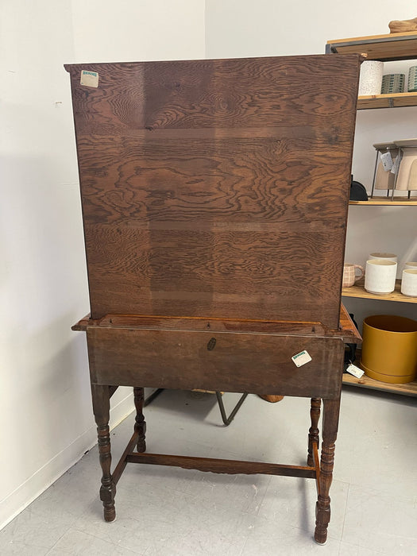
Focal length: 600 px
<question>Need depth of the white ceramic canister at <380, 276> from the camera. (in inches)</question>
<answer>94.3in.</answer>
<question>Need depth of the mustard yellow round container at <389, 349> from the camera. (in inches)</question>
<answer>96.7in.</answer>
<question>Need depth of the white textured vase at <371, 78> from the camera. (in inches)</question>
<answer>89.4in.</answer>
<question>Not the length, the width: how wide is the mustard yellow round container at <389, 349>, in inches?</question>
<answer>8.8in.</answer>
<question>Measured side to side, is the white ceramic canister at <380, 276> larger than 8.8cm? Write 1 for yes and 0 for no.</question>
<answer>1</answer>
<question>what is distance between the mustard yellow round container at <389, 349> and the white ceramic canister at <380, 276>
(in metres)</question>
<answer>0.305m.</answer>
